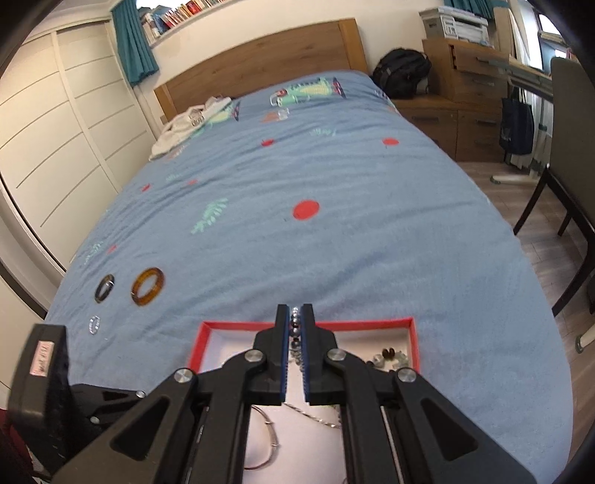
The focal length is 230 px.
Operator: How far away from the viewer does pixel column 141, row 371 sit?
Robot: 22.2 centimeters
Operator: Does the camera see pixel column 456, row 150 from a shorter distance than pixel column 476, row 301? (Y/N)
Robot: N
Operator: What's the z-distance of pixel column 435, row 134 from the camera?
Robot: 106.9 centimeters
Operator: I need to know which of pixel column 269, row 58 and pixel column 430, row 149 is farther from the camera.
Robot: pixel column 269, row 58
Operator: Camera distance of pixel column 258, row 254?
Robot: 31.6 centimeters
